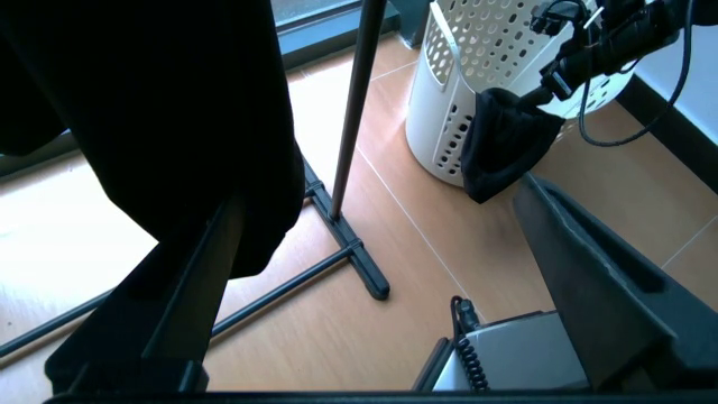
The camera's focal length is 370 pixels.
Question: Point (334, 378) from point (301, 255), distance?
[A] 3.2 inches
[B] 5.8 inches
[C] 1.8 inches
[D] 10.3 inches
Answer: D

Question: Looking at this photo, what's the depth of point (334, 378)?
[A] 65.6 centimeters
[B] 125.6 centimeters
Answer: A

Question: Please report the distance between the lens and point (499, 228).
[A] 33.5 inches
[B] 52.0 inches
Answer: A

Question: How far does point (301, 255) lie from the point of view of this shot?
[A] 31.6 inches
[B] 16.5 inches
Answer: A

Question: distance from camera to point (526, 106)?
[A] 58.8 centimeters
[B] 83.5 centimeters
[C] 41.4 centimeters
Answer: A

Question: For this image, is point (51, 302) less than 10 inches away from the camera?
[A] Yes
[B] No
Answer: B

